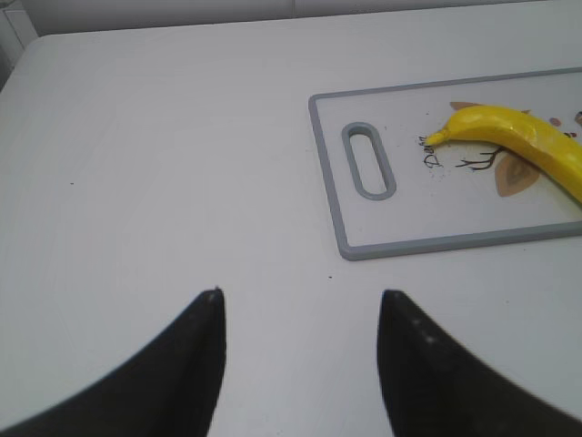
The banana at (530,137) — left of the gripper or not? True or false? false
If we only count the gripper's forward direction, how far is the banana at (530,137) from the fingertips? 0.323 metres
